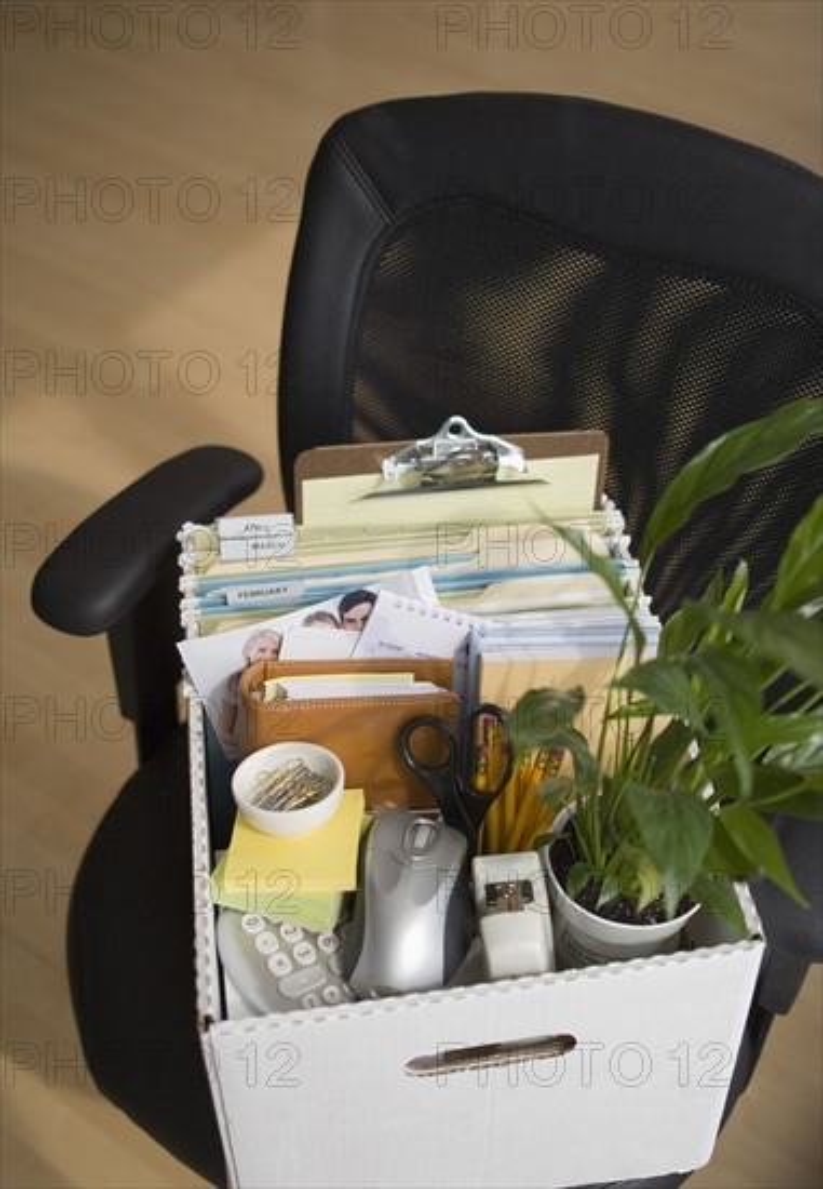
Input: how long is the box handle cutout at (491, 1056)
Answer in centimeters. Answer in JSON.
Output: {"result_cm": 9.8}
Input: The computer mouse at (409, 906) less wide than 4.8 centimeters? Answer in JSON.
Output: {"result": false}
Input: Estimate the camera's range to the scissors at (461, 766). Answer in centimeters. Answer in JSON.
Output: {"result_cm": 129.2}
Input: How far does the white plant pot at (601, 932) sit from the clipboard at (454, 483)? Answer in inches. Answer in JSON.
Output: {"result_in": 14.1}
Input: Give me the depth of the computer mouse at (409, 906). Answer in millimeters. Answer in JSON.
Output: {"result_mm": 1203}
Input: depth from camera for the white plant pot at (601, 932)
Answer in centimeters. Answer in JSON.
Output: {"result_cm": 118.1}
